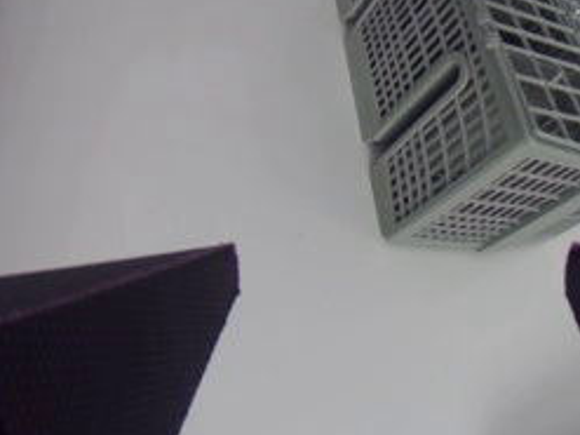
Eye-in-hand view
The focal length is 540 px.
Of the two, the spot at (482, 31) and the spot at (83, 121), the farther is the spot at (83, 121).
Taking the spot at (250, 328) as the reference, the spot at (527, 391) is farther away by 40 mm.
The spot at (578, 400) has a depth from the camera of 297 mm.
The nearer to the camera, of the spot at (184, 316) and the spot at (15, 149), is the spot at (184, 316).
